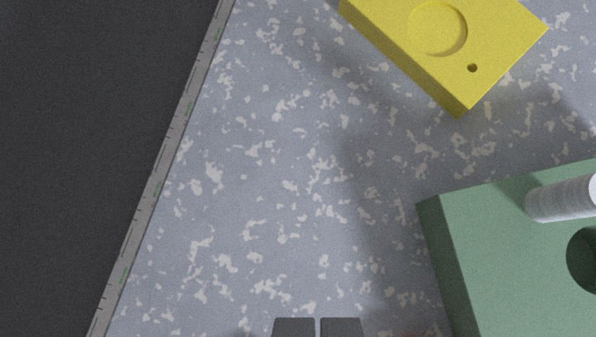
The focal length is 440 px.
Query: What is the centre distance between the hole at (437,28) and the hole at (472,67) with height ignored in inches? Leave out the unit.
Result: 1.2
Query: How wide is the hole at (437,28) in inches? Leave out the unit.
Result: 1.4
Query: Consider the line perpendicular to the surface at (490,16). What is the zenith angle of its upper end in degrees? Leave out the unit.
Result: 0
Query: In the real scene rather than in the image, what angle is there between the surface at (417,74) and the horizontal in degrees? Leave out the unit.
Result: 90
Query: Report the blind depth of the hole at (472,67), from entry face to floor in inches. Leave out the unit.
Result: 0.2
